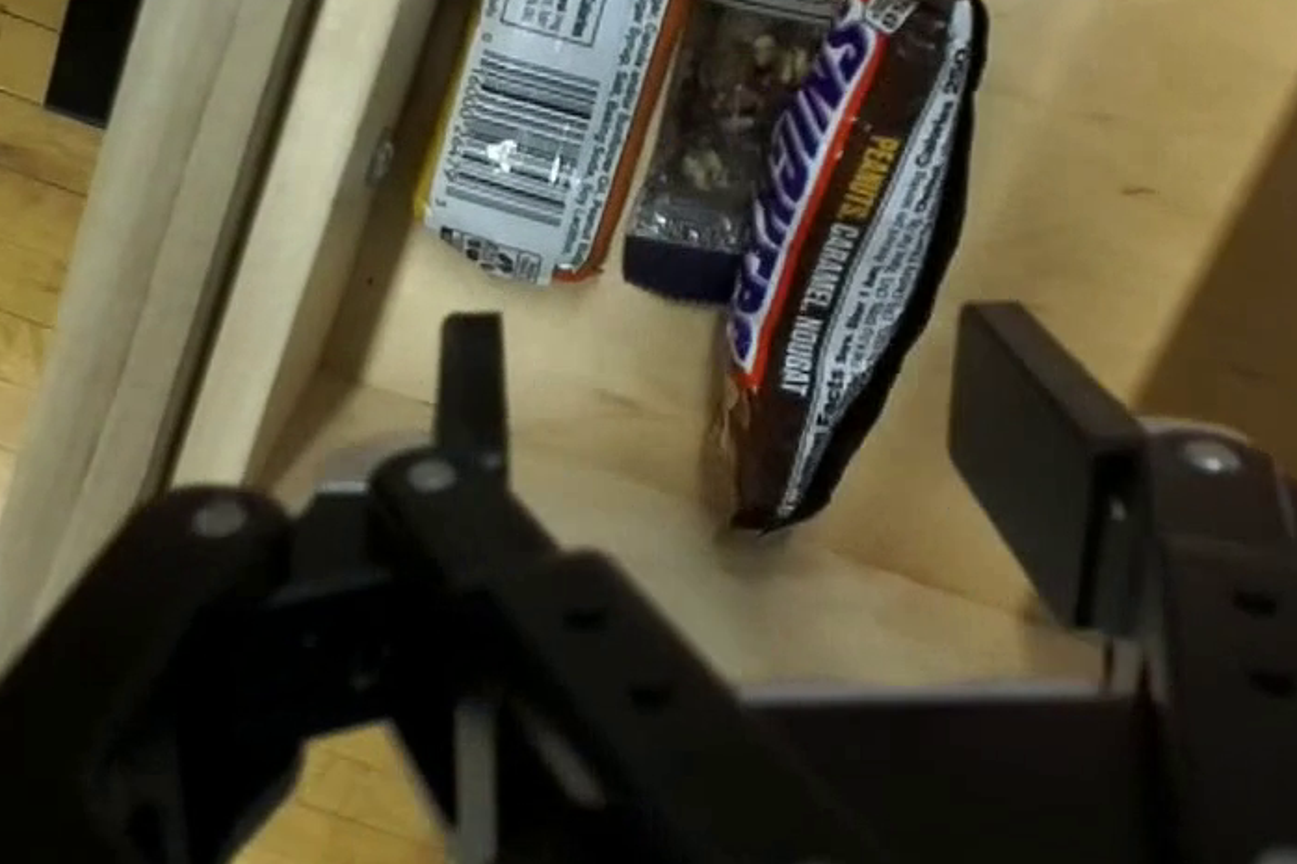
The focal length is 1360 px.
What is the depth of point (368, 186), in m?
0.262
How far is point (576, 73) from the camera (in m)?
0.270
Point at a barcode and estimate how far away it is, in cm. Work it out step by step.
Position in the image: (526, 108)
Opposite edges: (500, 211), (540, 66)
Span in pixels = sqrt((540 - 500)^2 + (211 - 66)^2) = 150 px
Real span ≈ 3.1 cm
Depth = focal length * real span / span in pixels = 1360 * 3.1 / 150 = 28.1 cm
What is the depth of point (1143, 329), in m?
0.302
